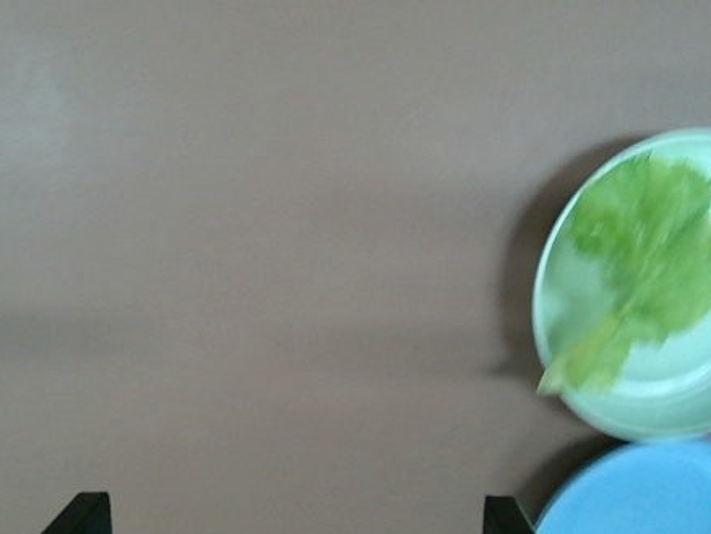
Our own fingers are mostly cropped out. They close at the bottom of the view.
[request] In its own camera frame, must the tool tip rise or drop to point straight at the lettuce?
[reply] Up
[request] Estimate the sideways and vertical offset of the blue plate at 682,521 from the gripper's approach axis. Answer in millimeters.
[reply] Right: 259 mm, then down: 127 mm
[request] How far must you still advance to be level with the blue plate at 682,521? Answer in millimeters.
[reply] 275 mm
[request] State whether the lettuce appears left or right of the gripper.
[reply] Right
